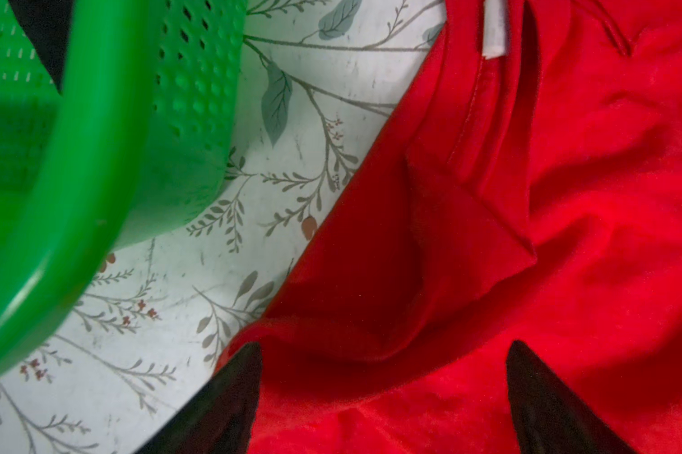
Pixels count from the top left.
The basket at (81, 171) lies, in relation to the red t-shirt at (575, 204), on the left side of it in the image.
Pushing the basket at (81, 171) to the red t-shirt at (575, 204) moves it, in depth from the camera, farther
